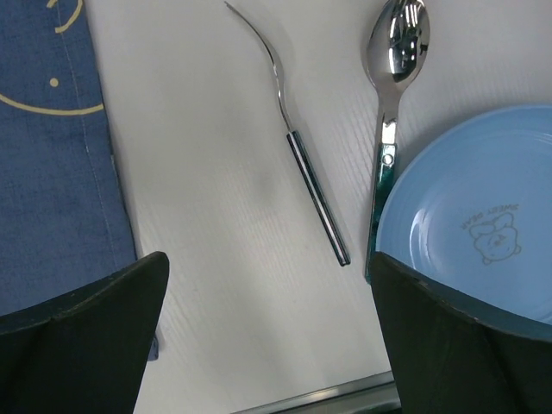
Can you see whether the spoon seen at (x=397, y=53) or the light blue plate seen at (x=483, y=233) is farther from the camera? Probably the light blue plate.
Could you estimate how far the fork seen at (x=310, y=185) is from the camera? About 262 millimeters from the camera.
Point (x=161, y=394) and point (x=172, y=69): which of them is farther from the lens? Point (x=161, y=394) is deeper.
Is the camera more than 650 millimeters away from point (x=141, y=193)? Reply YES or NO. NO
